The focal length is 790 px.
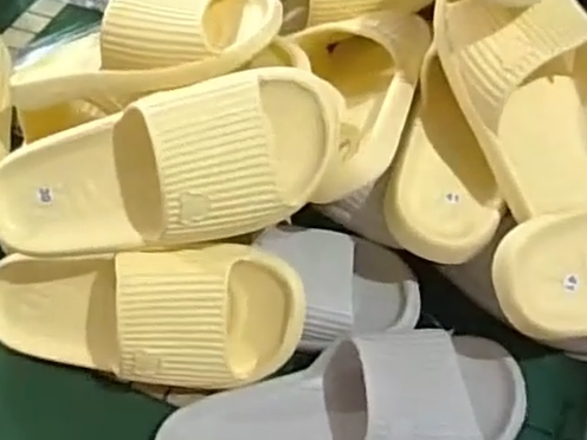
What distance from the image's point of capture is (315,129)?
0.529m

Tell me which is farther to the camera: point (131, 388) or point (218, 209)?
point (131, 388)

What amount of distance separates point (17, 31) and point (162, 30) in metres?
0.370

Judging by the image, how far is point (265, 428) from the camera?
58.5cm

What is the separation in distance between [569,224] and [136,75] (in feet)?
1.062

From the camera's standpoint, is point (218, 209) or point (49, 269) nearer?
point (218, 209)

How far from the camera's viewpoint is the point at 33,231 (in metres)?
0.553

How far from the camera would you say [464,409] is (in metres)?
0.534

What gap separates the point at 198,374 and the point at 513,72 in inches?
11.77

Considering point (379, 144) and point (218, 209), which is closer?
point (218, 209)

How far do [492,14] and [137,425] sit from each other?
38.4cm

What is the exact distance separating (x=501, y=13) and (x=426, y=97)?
0.090 metres

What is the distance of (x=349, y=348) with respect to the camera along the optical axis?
0.533 meters

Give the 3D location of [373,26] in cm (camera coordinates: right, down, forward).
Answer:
(6.3, -15.4, 62.7)

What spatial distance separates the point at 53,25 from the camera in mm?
875

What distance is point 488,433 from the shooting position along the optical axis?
53.3 cm

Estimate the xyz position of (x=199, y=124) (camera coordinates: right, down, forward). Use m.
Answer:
(-0.060, -0.060, 0.496)

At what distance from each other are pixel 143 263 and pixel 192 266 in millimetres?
34

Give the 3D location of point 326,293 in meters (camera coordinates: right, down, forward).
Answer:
(0.032, 0.072, 0.766)

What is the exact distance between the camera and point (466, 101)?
1.850 feet

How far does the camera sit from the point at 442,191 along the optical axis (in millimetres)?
589
